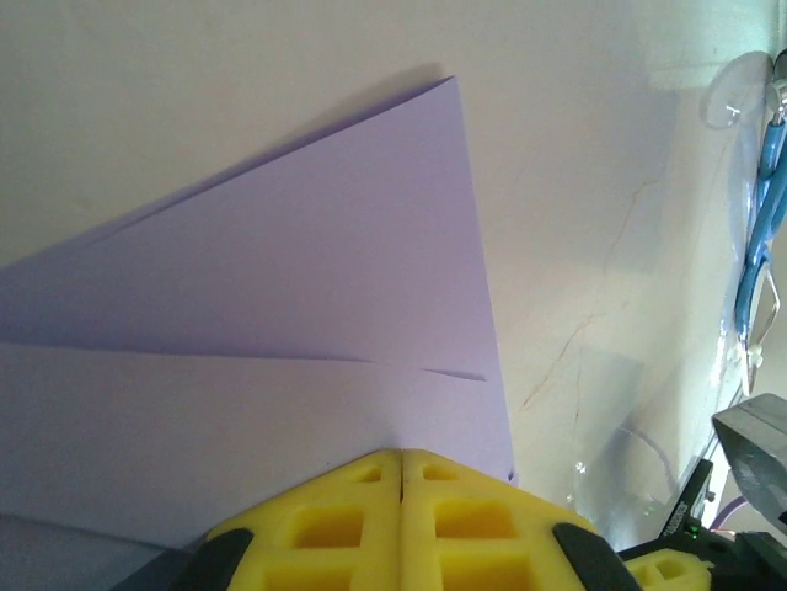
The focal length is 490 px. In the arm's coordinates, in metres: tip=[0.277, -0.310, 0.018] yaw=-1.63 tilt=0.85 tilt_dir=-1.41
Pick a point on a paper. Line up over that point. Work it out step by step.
Paper: at (149, 448)
Going straight down, the gripper lands at: (390, 468)
Error right in the image ~ -0.043 m
Error up in the image ~ 0.026 m
Image right, in the arm's axes = (cos(yaw), sin(yaw)) = (cos(-1.63), sin(-1.63)) = (-0.059, -0.998)
Image up, in the arm's axes = (-sin(yaw), cos(yaw)) = (0.998, -0.059)
Move = error right * image right + error up * image up = -0.043 * (-0.059, -0.998) + 0.026 * (0.998, -0.059) = (0.028, 0.041) m
Target = tip + move = (0.277, -0.310) + (0.028, 0.041) = (0.305, -0.269) m
Length of the move = sqrt(0.028**2 + 0.041**2) = 0.050 m
Lined up before the move (within 0.02 m)? 0.050 >= 0.02, so no
